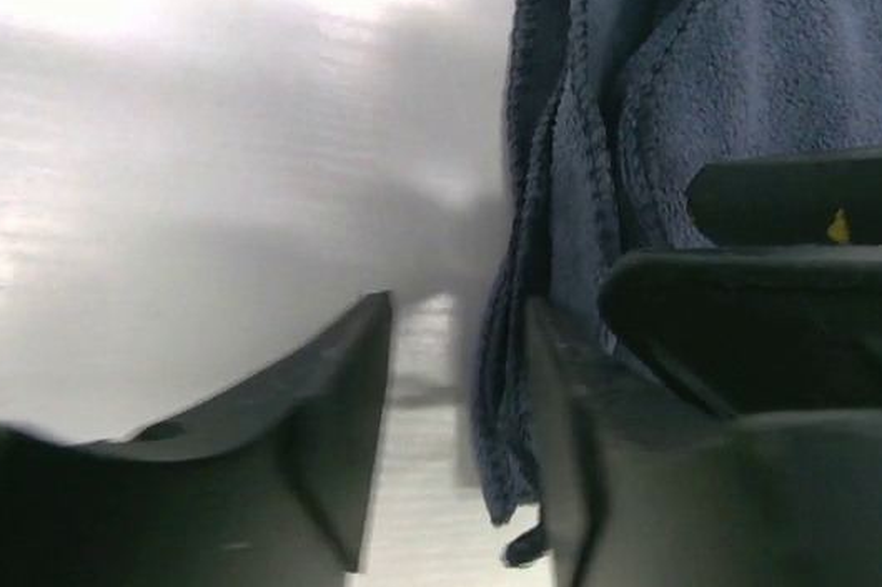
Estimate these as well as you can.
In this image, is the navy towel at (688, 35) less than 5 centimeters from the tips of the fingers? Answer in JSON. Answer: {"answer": false}
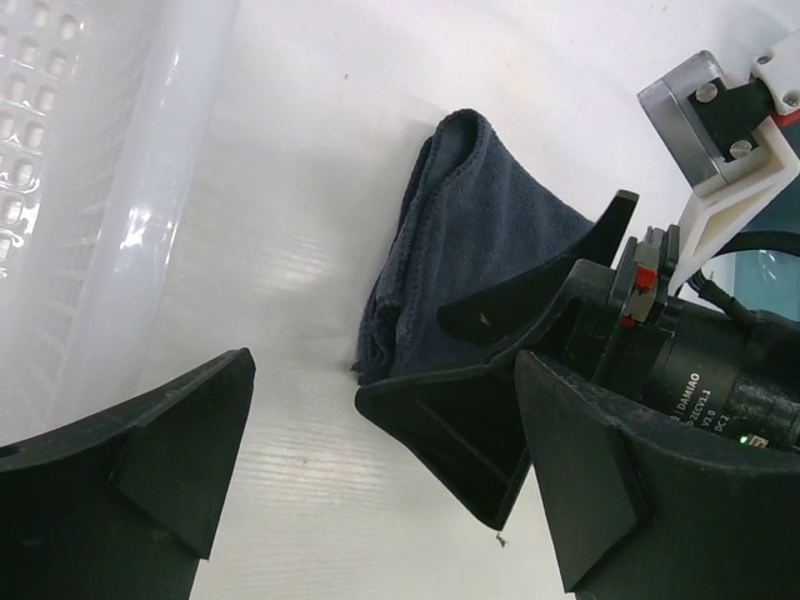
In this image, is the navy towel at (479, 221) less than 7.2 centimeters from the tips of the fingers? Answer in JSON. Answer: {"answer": false}
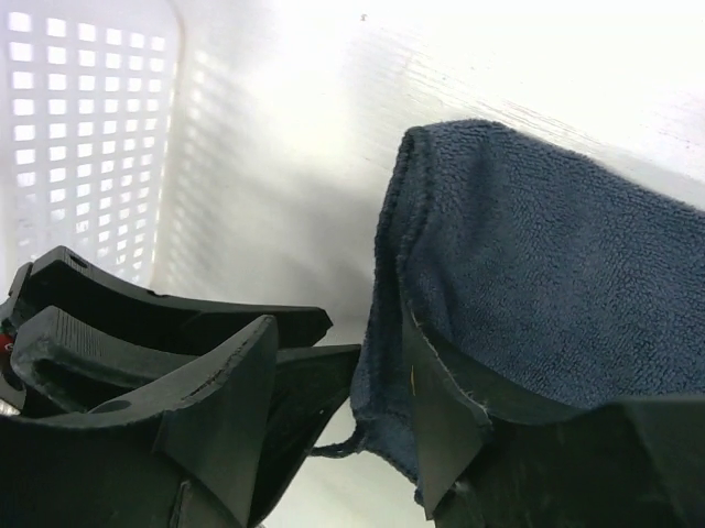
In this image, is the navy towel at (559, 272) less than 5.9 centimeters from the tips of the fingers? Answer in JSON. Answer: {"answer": false}
